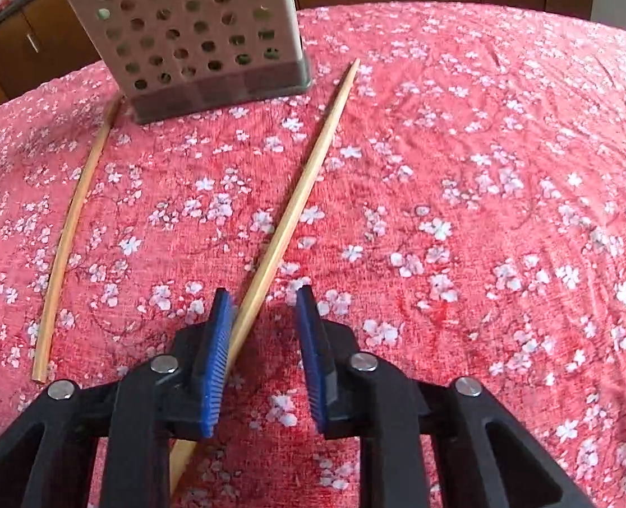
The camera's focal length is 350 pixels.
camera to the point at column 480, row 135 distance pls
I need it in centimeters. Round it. approx. 17 cm
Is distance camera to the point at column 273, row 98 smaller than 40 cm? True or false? true
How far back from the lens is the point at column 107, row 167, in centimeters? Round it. approx. 19 cm
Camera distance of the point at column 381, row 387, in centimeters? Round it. approx. 7 cm
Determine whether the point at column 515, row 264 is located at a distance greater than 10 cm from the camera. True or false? true
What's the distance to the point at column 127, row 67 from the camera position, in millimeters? approx. 171 mm
